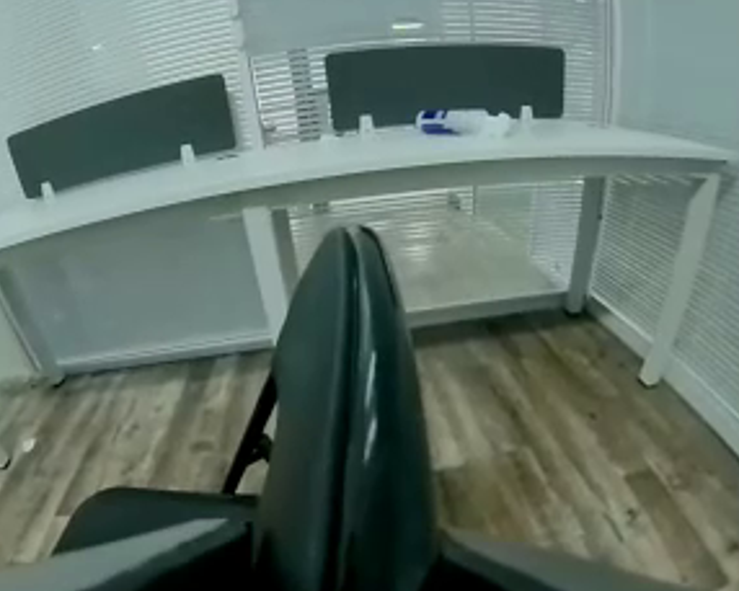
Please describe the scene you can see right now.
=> I'm in an office-like room with a wood-look floor and a long white desk running along windows with blinds. Two dark divider panels stand on the desk, and a white and blue item lies near the right one. A dark chair is close to me in the foreground, seen edge-on.
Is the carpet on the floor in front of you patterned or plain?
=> Neither, the floor is wood-look planks.
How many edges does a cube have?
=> Twelve
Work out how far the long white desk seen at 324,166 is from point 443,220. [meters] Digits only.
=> 0.87
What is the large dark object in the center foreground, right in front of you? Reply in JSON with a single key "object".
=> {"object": "chair"}
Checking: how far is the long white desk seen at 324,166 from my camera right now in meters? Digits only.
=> 0.70
